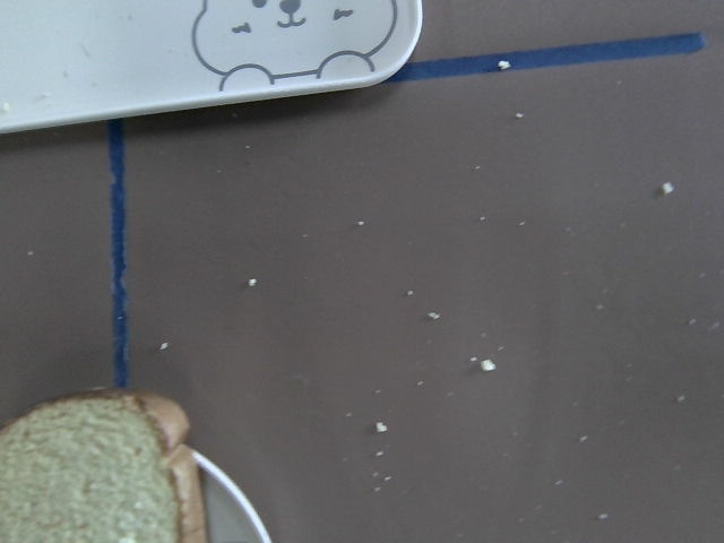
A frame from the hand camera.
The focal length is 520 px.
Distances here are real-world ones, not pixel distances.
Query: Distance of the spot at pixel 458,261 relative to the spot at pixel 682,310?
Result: 4.6 inches.
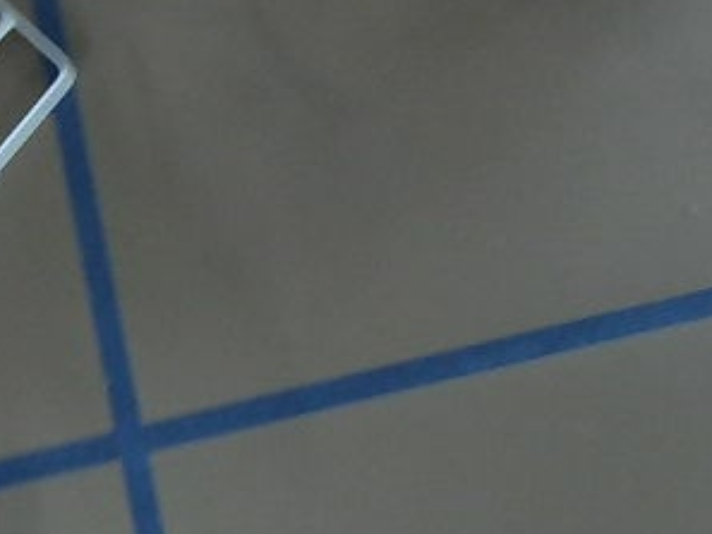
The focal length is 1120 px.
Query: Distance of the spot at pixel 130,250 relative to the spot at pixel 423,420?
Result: 4.6 inches.
